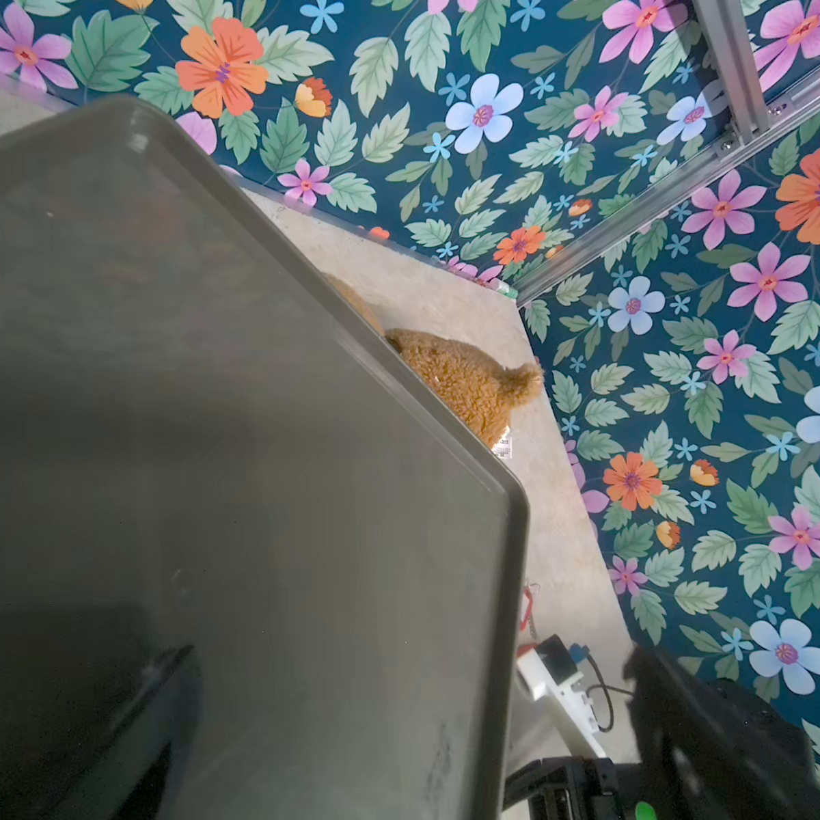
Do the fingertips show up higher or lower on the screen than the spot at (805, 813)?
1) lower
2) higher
2

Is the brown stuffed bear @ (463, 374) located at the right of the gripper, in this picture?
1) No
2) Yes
2

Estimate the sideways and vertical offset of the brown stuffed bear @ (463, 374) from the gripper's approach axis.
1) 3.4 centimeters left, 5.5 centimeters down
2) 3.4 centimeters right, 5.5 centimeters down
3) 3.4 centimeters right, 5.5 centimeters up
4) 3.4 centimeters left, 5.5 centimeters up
2

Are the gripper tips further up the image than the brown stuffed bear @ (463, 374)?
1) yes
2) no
2

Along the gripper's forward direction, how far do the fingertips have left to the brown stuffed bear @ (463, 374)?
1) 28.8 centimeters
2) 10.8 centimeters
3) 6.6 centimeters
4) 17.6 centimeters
1

